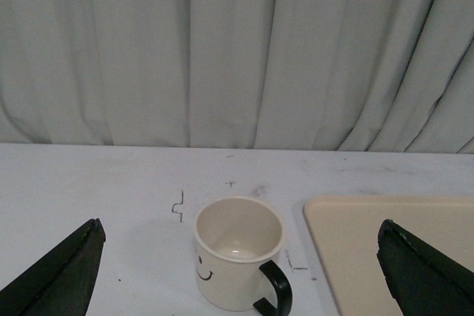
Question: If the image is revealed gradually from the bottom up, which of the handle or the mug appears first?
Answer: the handle

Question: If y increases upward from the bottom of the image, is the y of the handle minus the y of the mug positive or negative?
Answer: negative

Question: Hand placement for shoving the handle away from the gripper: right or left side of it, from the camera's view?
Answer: left

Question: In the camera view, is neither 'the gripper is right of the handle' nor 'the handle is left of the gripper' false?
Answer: no

